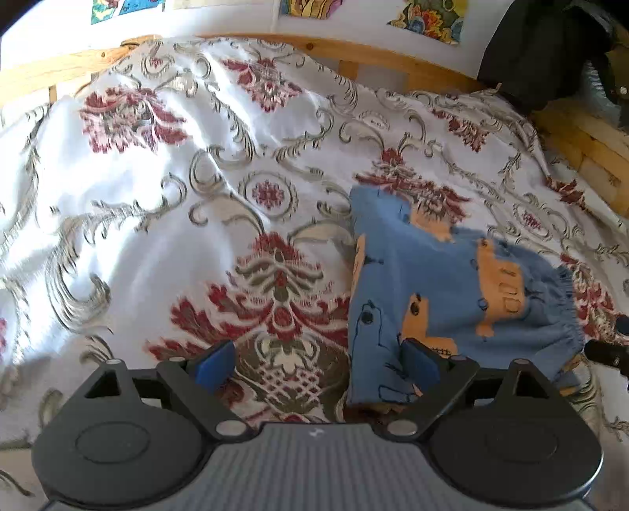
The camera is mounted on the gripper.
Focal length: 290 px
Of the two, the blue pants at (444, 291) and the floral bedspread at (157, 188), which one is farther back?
the floral bedspread
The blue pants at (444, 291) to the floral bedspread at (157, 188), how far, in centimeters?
26.0 cm
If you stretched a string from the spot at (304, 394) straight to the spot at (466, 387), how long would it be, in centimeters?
9.7 cm
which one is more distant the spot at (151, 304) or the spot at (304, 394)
the spot at (151, 304)
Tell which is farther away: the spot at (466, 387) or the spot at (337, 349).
the spot at (337, 349)
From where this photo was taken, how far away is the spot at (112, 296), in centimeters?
16.4 cm
